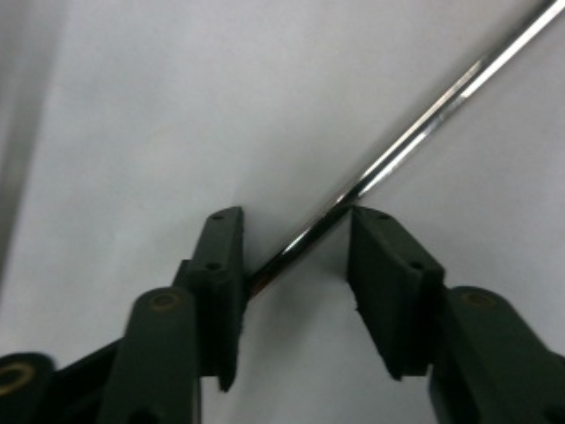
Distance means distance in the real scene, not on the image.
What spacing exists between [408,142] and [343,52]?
0.098 ft

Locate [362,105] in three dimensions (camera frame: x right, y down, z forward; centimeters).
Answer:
(2.1, -2.9, 10.4)

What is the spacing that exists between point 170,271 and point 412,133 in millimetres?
78

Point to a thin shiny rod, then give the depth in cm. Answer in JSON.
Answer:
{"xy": [385, 154], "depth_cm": 10.6}

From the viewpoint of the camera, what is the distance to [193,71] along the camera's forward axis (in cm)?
10.1

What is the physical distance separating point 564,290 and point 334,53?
95 mm

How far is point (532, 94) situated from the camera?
0.10 m

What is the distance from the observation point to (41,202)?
0.345ft

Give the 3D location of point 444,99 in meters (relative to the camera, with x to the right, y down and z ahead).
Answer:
(0.043, -0.030, 0.104)

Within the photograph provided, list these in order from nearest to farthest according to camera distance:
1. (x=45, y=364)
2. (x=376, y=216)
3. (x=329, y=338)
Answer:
1. (x=45, y=364)
2. (x=376, y=216)
3. (x=329, y=338)

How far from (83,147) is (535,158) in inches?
4.90

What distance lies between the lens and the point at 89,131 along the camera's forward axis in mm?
103

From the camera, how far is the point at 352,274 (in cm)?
10.5

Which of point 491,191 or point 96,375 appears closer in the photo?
point 96,375

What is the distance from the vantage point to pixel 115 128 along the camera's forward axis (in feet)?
0.34

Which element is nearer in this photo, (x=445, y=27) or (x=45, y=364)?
(x=45, y=364)

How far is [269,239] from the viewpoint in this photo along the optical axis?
0.358 ft

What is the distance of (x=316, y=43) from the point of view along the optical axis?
101mm
